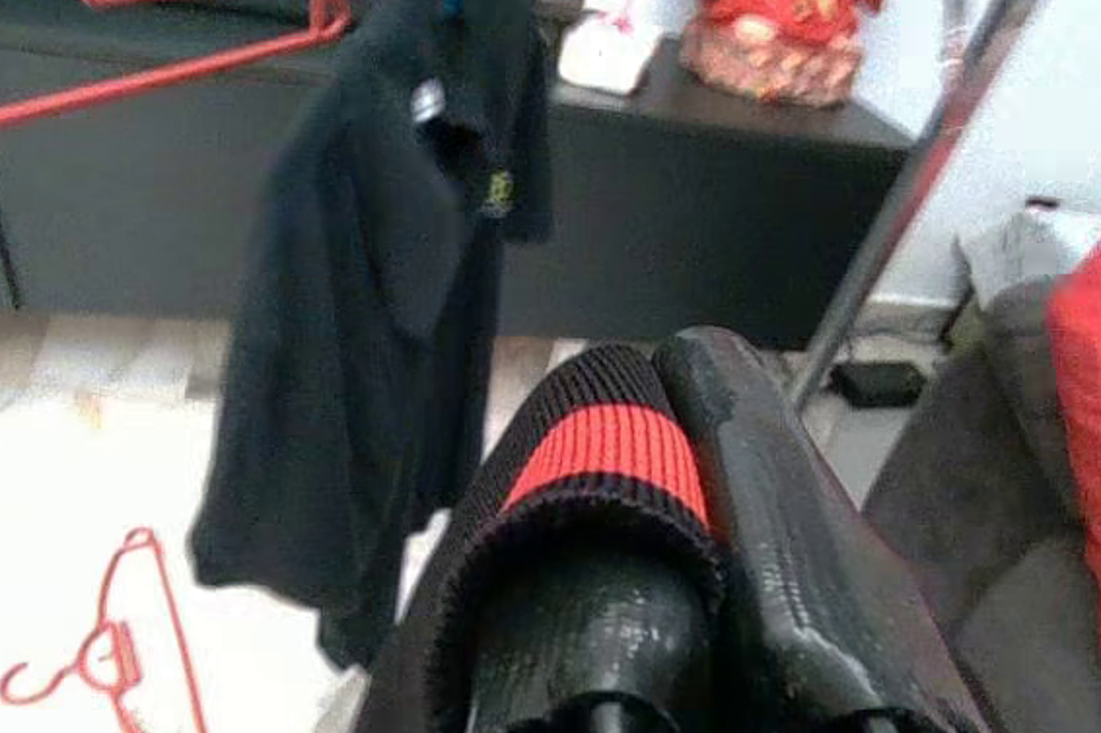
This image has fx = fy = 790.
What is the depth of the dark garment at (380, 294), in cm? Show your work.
True size ≈ 37.7 cm
Edge pixels: (290, 598), (463, 21)
Apparent size = sqrt((463 - 290)^2 + (598 - 21)^2) = 602 px
Depth = focal length * true size / apparent size = 790 * 37.7 / 602 = 49.5 cm
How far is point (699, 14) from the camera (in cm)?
106.2
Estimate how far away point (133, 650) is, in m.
0.853
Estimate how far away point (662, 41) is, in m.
1.169
